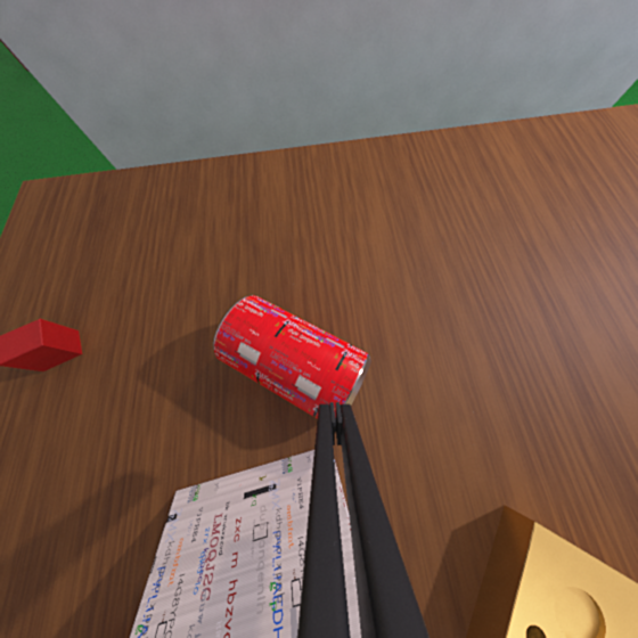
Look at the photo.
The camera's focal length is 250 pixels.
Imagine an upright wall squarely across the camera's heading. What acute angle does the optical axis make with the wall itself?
20 degrees
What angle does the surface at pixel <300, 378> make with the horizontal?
26 degrees
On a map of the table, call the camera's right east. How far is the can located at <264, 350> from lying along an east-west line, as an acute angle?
29 degrees
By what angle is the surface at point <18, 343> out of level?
0 degrees
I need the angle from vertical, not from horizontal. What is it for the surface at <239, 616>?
49 degrees
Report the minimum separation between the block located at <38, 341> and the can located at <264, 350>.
6.3 inches
